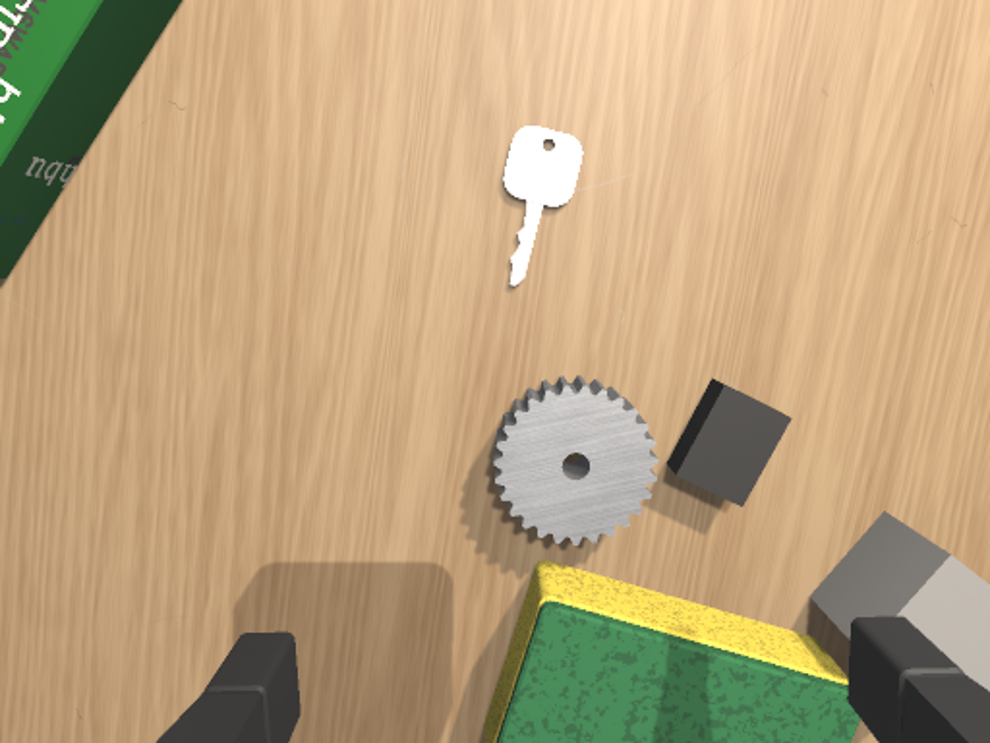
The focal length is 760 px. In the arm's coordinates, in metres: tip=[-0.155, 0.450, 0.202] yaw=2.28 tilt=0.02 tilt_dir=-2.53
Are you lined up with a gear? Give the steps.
Gear: at (581, 482)
Going straight down, the gripper lands at: (538, 480)
Error right in the image ≈ 0.014 m
Error up in the image ≈ -0.001 m
Image right, in the arm's axes = (cos(yaw), sin(yaw)) = (cos(2.28), sin(2.28)) = (-0.651, 0.759)
Image up, in the arm's axes = (-sin(yaw), cos(yaw)) = (-0.759, -0.651)
Move = error right · image right + error up · image up = 0.014 · (-0.651, 0.759) + (-0.001) · (-0.759, -0.651) = (-0.008, 0.011) m
New position = tip + move = (-0.155, 0.450) + (-0.008, 0.011) = (-0.163, 0.461) m
Length of the move = √((-0.008)² + 0.011²) = 0.014 m
Lined up (within 0.02 m)? 0.014 < 0.02, so yes
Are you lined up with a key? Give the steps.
Key: at (538, 182)
Going straight down, the gripper lands at: (538, 480)
Error right in the image ≈ 0.002 m
Error up in the image ≈ 0.092 m
Image right, in the arm's axes = (cos(yaw), sin(yaw)) = (cos(2.28), sin(2.28)) = (-0.651, 0.759)
Image up, in the arm's axes = (-sin(yaw), cos(yaw)) = (-0.759, -0.651)
Move = error right · image right + error up · image up = 0.002 · (-0.651, 0.759) + 0.092 · (-0.759, -0.651) = (-0.071, -0.058) m
New position = tip + move = (-0.155, 0.450) + (-0.071, -0.058) = (-0.226, 0.392) m
Length of the move = √((-0.071)² + (-0.058)²) = 0.092 m
Lined up (within 0.02 m)? 0.092 ≥ 0.02, so no
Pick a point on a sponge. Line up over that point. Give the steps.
Sponge: at (658, 672)
Going straight down, the gripper lands at: (538, 480)
Error right in the image ≈ 0.034 m
Error up in the image ≈ -0.054 m
Image right, in the arm's axes = (cos(yaw), sin(yaw)) = (cos(2.28), sin(2.28)) = (-0.651, 0.759)
Image up, in the arm's axes = (-sin(yaw), cos(yaw)) = (-0.759, -0.651)
Move = error right · image right + error up · image up = 0.034 · (-0.651, 0.759) + (-0.054) · (-0.759, -0.651) = (0.019, 0.061) m
New position = tip + move = (-0.155, 0.450) + (0.019, 0.061) = (-0.136, 0.511) m
Length of the move = √(0.019² + 0.061²) = 0.064 m
Lined up before the move (within 0.02 m)? 0.064 ≥ 0.02, so no
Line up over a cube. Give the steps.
Cube: at (913, 591)
Going straight down, the gripper lands at: (538, 480)
Error right in the image ≈ 0.109 m
Error up in the image ≈ -0.031 m
Image right, in the arm's axes = (cos(yaw), sin(yaw)) = (cos(2.28), sin(2.28)) = (-0.651, 0.759)
Image up, in the arm's axes = (-sin(yaw), cos(yaw)) = (-0.759, -0.651)
Move = error right · image right + error up · image up = 0.109 · (-0.651, 0.759) + (-0.031) · (-0.759, -0.651) = (-0.047, 0.103) m
New position = tip + move = (-0.155, 0.450) + (-0.047, 0.103) = (-0.202, 0.553) m
Length of the move = √((-0.047)² + 0.103²) = 0.113 m
Lined up before the move (within 0.02 m)? 0.113 ≥ 0.02, so no
